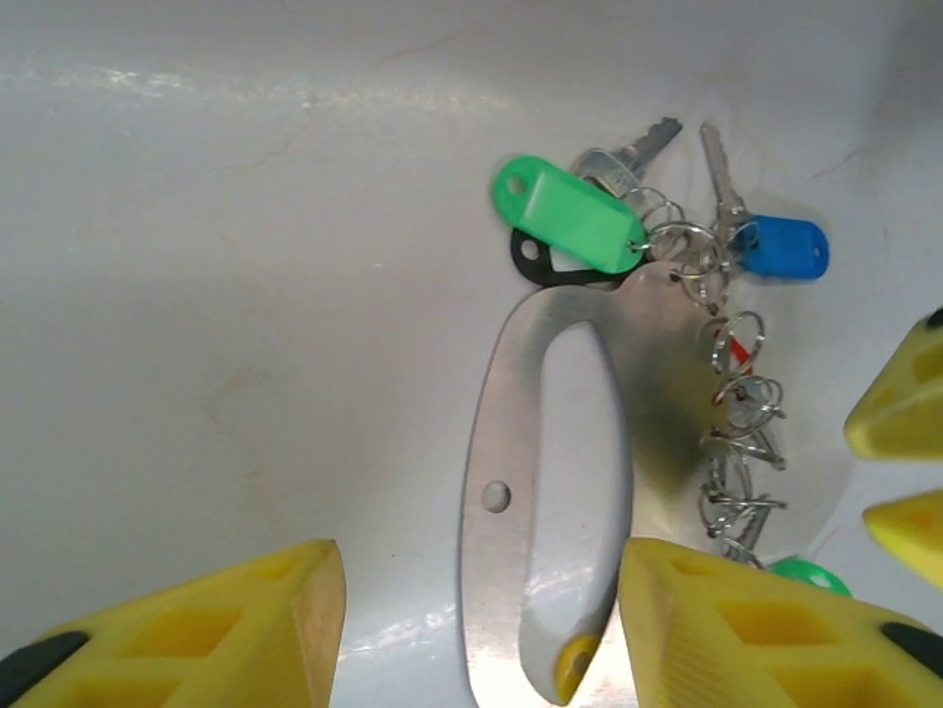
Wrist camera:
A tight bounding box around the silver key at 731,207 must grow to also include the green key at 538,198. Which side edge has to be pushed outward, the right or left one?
left
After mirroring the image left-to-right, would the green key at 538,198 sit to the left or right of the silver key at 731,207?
right
